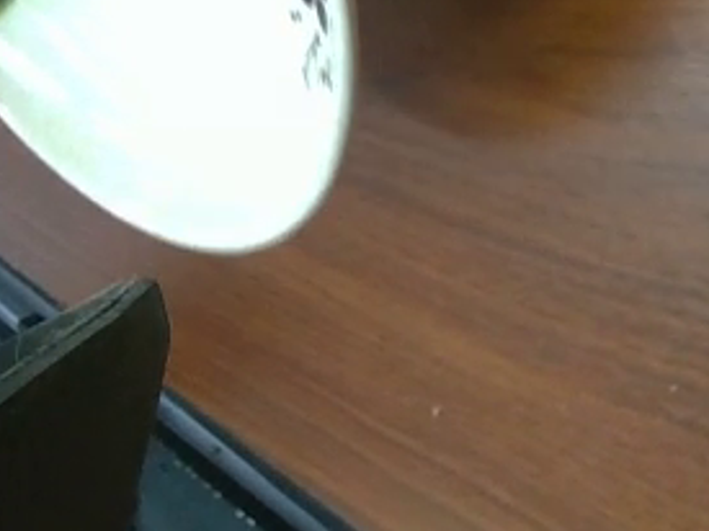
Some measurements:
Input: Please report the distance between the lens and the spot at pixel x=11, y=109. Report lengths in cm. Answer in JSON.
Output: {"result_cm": 25.9}
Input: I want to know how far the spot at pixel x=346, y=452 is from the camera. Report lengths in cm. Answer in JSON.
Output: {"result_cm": 34.0}
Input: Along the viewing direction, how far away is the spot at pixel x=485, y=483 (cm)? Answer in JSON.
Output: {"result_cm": 28.1}
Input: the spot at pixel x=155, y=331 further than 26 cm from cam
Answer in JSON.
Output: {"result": false}
